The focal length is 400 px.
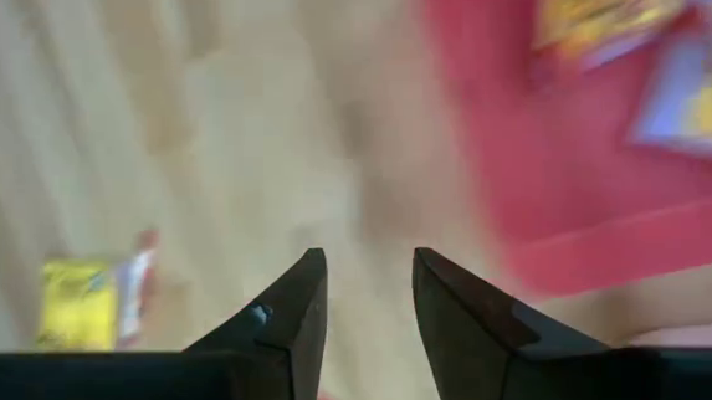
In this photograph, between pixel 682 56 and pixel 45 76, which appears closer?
pixel 682 56

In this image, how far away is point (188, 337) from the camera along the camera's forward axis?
28.1 cm

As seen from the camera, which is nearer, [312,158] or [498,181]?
[498,181]

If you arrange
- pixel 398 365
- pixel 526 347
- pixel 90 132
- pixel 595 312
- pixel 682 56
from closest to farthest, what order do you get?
pixel 526 347 → pixel 682 56 → pixel 595 312 → pixel 398 365 → pixel 90 132

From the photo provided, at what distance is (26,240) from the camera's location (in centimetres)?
30.3

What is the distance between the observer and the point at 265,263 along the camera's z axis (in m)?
0.27

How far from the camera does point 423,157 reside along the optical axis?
24.3 cm

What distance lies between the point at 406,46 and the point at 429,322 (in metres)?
0.19

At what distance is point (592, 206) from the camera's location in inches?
8.90

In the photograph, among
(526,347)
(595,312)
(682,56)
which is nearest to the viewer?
(526,347)

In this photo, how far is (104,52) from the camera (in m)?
0.28

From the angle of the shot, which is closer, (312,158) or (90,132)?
(312,158)

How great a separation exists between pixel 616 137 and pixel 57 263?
0.39 m

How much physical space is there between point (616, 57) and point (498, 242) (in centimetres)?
11.7

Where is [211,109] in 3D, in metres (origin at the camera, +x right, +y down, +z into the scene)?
(-0.097, -0.061, 0.267)

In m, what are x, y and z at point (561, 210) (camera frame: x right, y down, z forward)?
(0.115, 0.006, 0.229)

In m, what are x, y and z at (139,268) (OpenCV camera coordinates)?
(-0.157, 0.050, 0.285)

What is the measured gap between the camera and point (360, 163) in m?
0.25

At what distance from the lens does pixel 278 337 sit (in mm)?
61

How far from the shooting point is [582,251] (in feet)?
0.75

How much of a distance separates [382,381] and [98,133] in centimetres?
26.3

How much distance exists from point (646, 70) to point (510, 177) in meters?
0.09

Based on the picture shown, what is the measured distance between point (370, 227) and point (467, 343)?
0.577 feet
